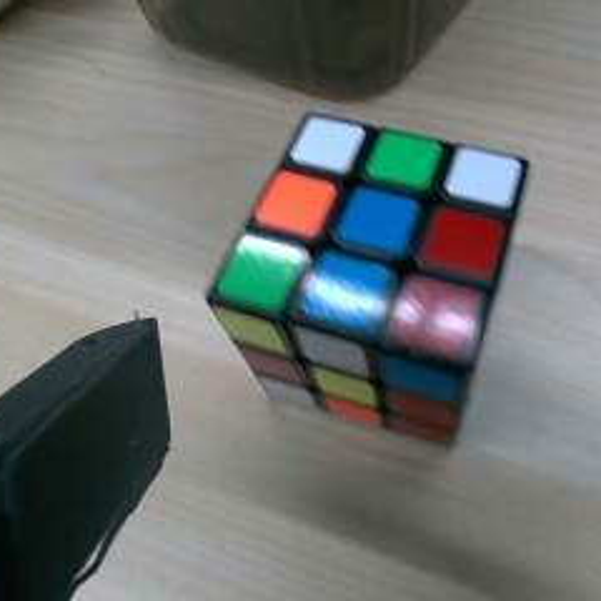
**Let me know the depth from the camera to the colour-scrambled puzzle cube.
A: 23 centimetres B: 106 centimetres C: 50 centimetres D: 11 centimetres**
D

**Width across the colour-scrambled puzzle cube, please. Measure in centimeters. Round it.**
5 centimetres.

